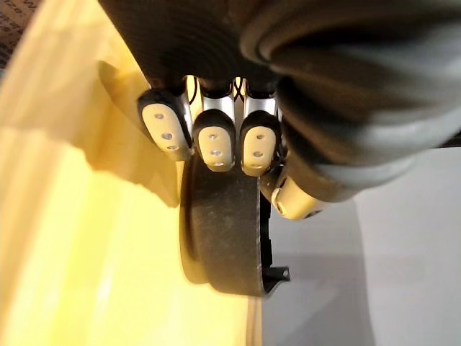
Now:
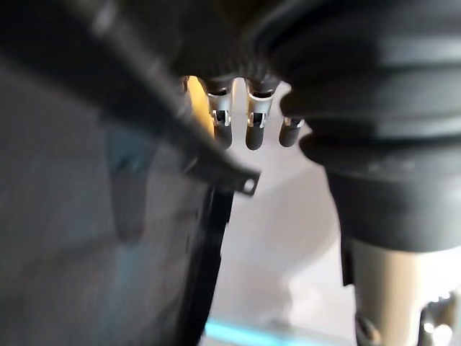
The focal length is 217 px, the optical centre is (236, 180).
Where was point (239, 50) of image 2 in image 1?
on the gripper
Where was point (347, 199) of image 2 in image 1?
on the gripper
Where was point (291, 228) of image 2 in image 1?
out of view
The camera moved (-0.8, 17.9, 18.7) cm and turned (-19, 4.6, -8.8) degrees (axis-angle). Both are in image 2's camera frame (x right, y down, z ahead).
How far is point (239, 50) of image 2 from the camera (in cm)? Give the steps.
Same point in image 1: it moves with the camera, so can't triangulate
Depth: about 6.6 cm
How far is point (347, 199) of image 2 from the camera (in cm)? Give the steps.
Same point in image 1: it moves with the camera, so can't triangulate
Depth: about 5.4 cm
